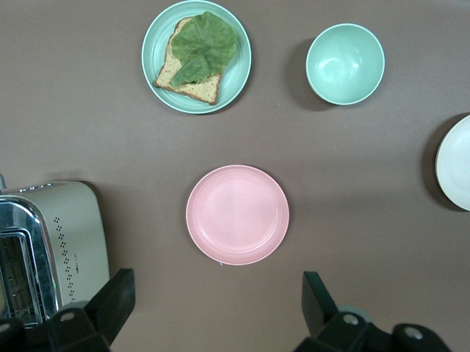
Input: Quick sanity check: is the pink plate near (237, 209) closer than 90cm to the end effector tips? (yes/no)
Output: Yes
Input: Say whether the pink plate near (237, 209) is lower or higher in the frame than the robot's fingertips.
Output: Higher
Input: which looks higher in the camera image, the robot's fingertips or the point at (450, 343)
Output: The robot's fingertips
